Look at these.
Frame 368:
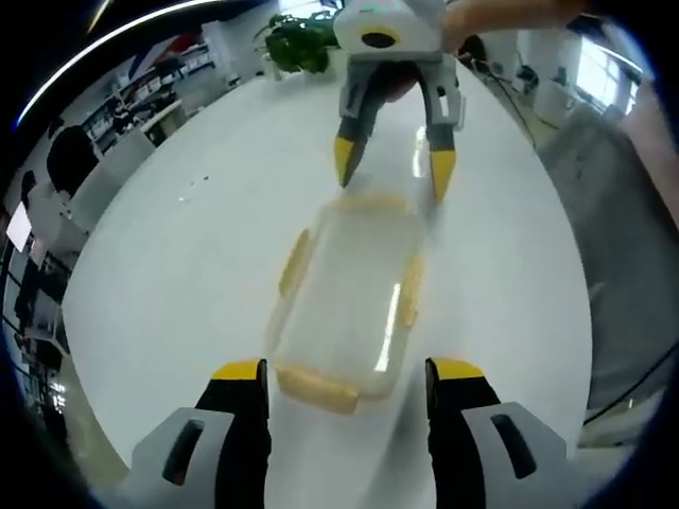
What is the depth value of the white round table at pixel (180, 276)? around 21.9 cm
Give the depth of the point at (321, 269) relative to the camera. around 20.1 cm
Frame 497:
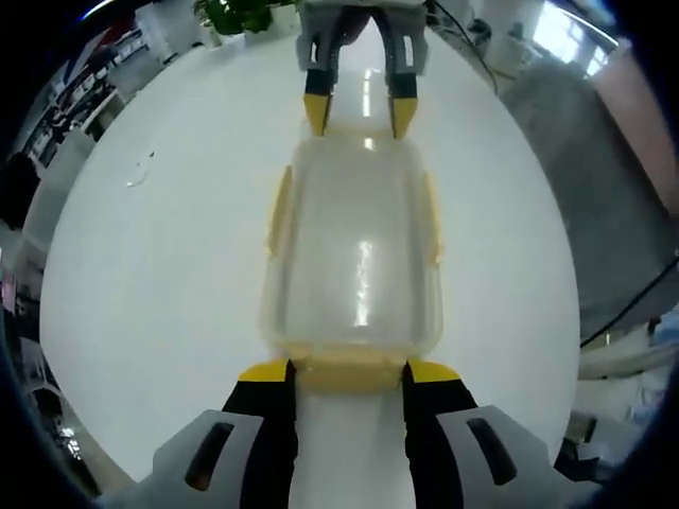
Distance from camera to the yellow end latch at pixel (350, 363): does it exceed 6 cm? yes
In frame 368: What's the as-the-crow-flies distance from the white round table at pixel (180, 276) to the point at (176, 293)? around 2.3 cm
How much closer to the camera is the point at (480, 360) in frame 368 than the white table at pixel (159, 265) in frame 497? 2.4 cm
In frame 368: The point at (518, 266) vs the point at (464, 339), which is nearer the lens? the point at (464, 339)
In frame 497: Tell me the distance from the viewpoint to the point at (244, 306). around 15.3 cm
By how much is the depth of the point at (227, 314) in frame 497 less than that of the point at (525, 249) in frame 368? 3.3 cm
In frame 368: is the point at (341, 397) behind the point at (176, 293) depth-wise no
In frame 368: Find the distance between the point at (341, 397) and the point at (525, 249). around 22.8 cm
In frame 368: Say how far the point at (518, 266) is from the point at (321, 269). around 19.5 cm
